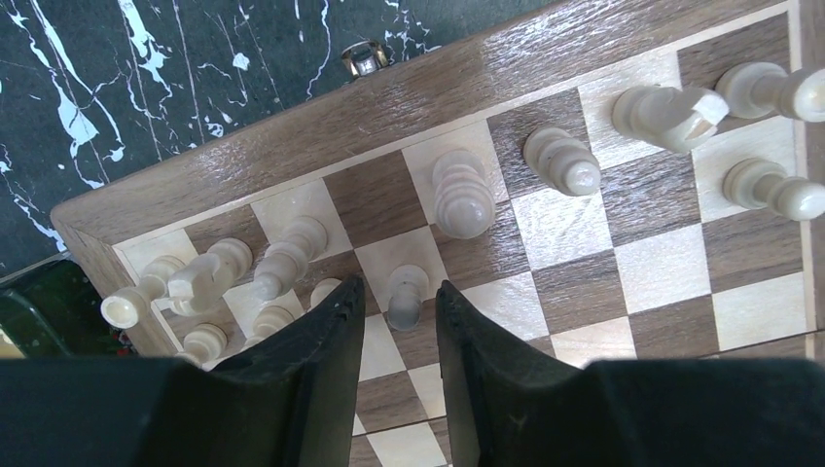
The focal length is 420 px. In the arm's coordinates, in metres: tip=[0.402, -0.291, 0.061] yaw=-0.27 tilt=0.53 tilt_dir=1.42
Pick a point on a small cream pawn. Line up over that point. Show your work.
Small cream pawn: pixel (757, 187)
Going straight down, the gripper lands at: (398, 287)
Gap right in the image: about 0.113 m
Gap up in the image: about 0.038 m
Image right, in the arm's axes = (cos(yaw), sin(yaw)) = (cos(-0.27), sin(-0.27)) = (0.964, -0.267)
Image up, in the arm's axes = (-sin(yaw), cos(yaw)) = (0.267, 0.964)
Move = gap right * image right + gap up * image up = 0.113 * (0.964, -0.267) + 0.038 * (0.267, 0.964) = (0.119, 0.006) m
New position = tip + move = (0.402, -0.291) + (0.119, 0.006) = (0.521, -0.285) m
Distance to move = sqrt(0.119^2 + 0.006^2) = 0.119 m
Lined up to begin with (within 0.02 m)? 0.119 >= 0.02, so no
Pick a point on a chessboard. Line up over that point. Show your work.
Chessboard: pixel (640, 271)
Going straight down, the gripper lands at: (398, 287)
Gap right in the image: about 0.089 m
Gap up in the image: about 0.003 m
Image right, in the arm's axes = (cos(yaw), sin(yaw)) = (cos(-0.27), sin(-0.27)) = (0.964, -0.267)
Image up, in the arm's axes = (-sin(yaw), cos(yaw)) = (0.267, 0.964)
Move = gap right * image right + gap up * image up = 0.089 * (0.964, -0.267) + 0.003 * (0.267, 0.964) = (0.087, -0.021) m
New position = tip + move = (0.402, -0.291) + (0.087, -0.021) = (0.489, -0.312) m
Distance to move = sqrt(0.087^2 + (-0.021)^2) = 0.089 m
Lined up to begin with (within 0.02 m)? 0.089 >= 0.02, so no
